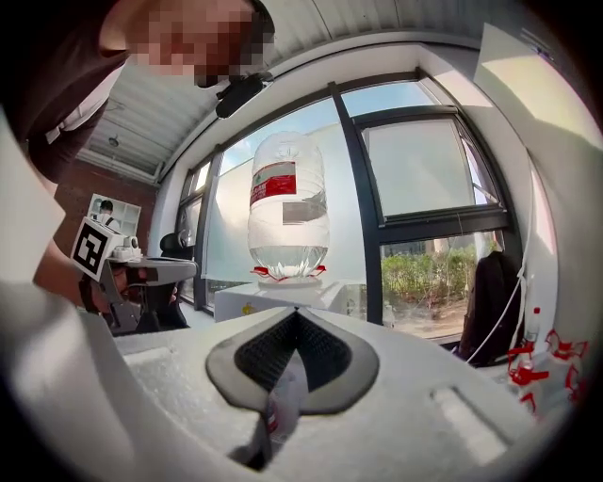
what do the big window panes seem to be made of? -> clear glass
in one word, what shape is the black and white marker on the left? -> square
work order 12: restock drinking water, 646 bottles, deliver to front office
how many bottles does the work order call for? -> 646 bottles
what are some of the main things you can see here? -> water bottle, windows, gripper, person
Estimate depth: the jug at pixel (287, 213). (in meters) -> 0.324 metres
